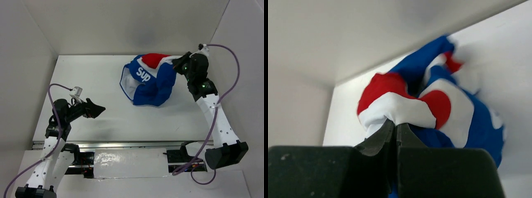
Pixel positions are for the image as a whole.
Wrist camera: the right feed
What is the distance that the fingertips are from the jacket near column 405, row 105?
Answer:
0.8 in
